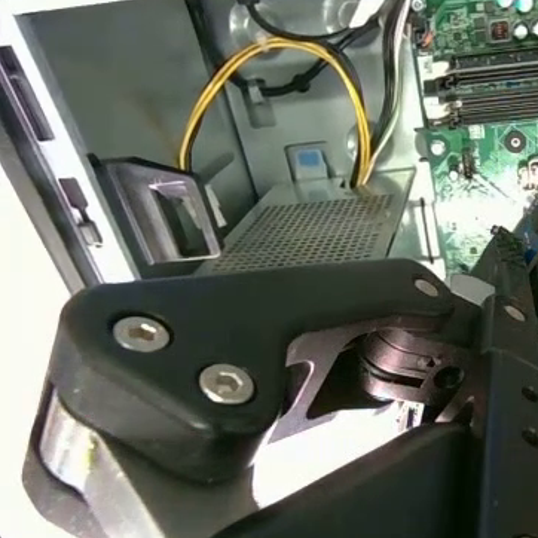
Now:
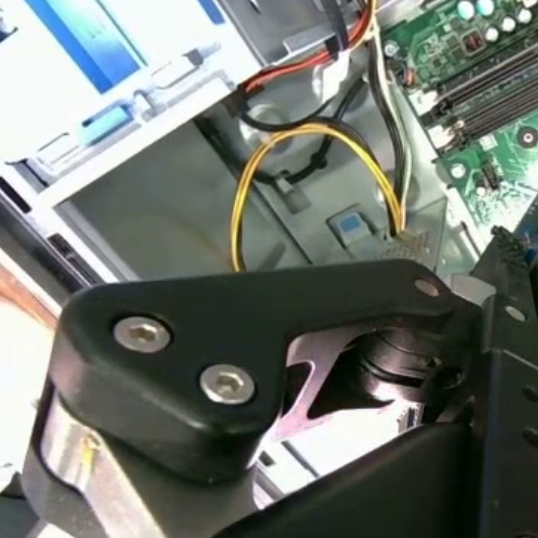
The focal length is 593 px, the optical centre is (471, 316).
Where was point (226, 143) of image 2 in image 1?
[208, 26]
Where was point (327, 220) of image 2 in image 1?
[286, 147]
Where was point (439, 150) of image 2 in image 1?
[428, 121]
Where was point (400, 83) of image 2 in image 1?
[414, 41]
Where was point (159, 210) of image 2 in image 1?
[124, 68]
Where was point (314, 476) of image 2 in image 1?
hidden
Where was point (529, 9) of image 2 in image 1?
out of view
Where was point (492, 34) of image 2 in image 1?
[521, 32]
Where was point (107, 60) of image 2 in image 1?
out of view
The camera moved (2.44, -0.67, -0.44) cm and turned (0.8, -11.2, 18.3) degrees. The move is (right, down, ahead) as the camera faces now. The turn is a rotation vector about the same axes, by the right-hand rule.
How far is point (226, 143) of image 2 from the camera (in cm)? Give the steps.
In image 1: (208, 26)
Lens distortion: small
With the camera's turn undone = (208, 26) rotated by (-0.8, 11.2, -18.3) degrees = (268, 129)
Parallax in x = 268 − 226 = 42 px
Pixels from centre = 268 − 471 = -203 px
Depth = (focal length × move right − pixels from centre × move ahead) ÷ parallax = (593 × 2.44 − (-203) × (-0.44)) ÷ 42 = (1446.92 − 89.32) ÷ 42 = 1357.6 ÷ 42 = 32.3 cm
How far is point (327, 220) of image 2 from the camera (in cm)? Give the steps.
In image 1: (286, 147)
Lens distortion: small
With the camera's turn undone = (286, 147) rotated by (-0.8, 11.2, -18.3) degrees = (366, 209)
Parallax in x = 366 − 327 = 39 px
Pixels from centre = 366 − 471 = -105 px
Depth = (focal length × move right − pixels from centre × move ahead) ÷ parallax = (593 × 2.44 − (-105) × (-0.44)) ÷ 39 = (1446.92 − 46.2) ÷ 39 = 1400.72 ÷ 39 = 35.9 cm
